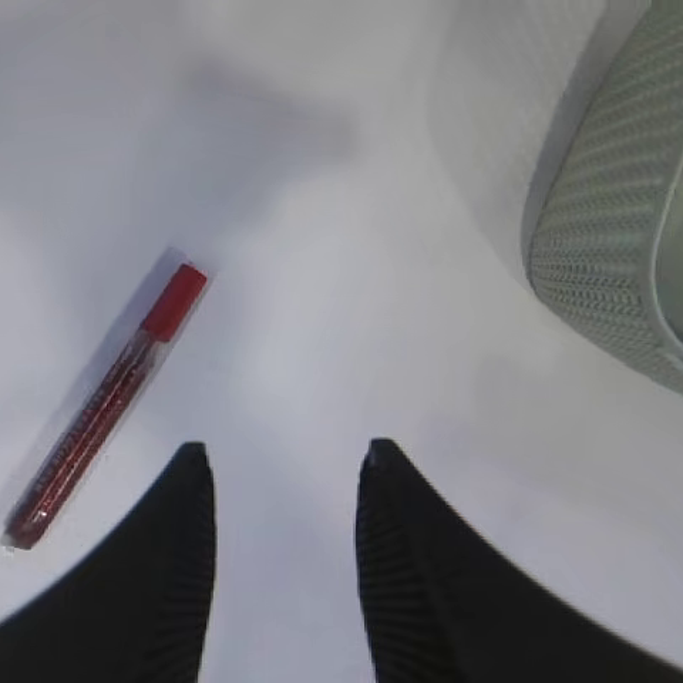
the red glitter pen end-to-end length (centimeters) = 13
